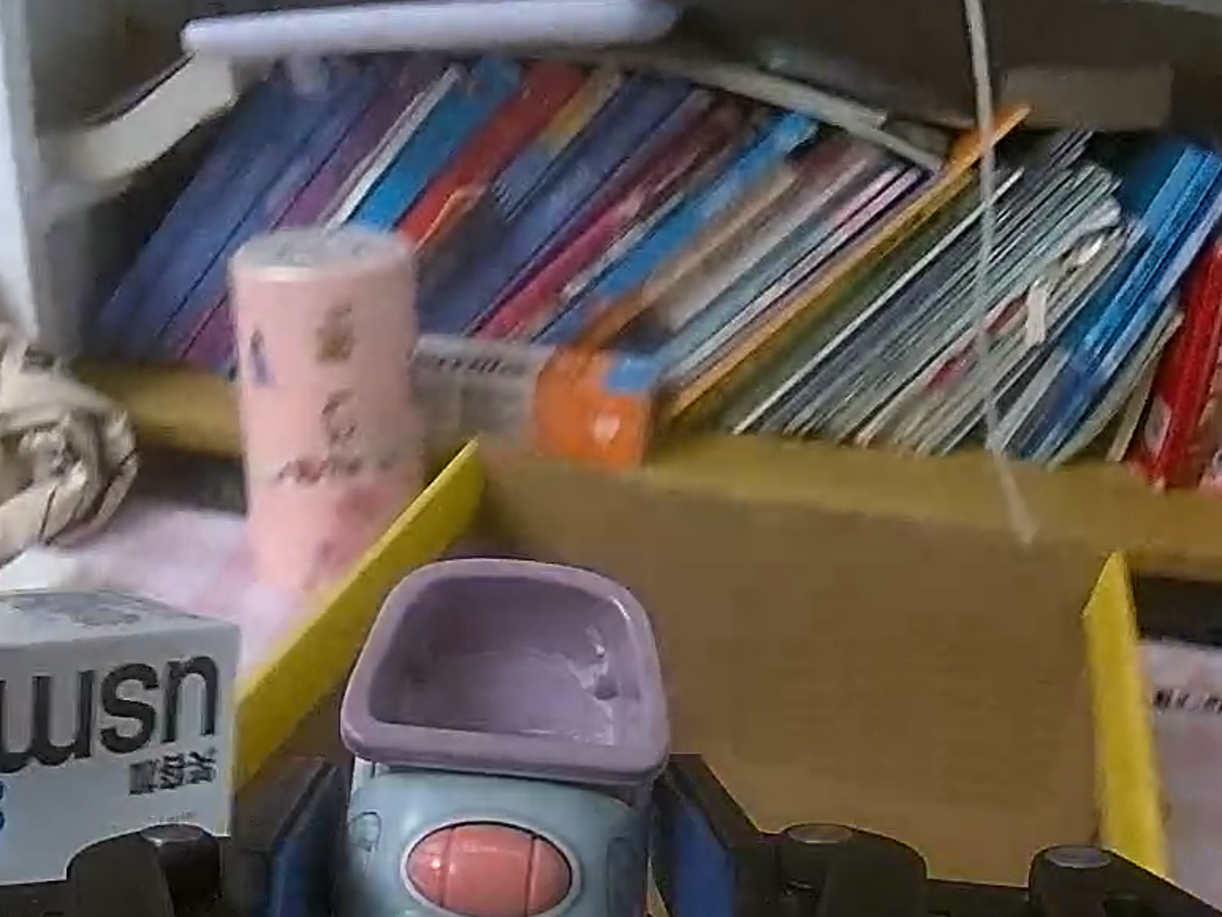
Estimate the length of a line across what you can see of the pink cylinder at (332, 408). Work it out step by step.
True size ≈ 7.8 cm
Opposite edges: (241, 415), (413, 402)
Size in the image = √((413 − 241)² + (415 − 402)²) = 172 px
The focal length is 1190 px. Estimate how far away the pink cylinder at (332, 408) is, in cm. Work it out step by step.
Depth = focal length × true size / size in the image = 1190 × 7.8 / 172 = 54.0 cm
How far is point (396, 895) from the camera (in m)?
0.12
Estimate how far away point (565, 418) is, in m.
0.60
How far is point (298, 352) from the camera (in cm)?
50.5
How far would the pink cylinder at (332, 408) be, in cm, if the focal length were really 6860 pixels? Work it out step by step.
Depth = focal length × true size / size in the image = 6860 × 7.8 / 172 = 311.1 cm
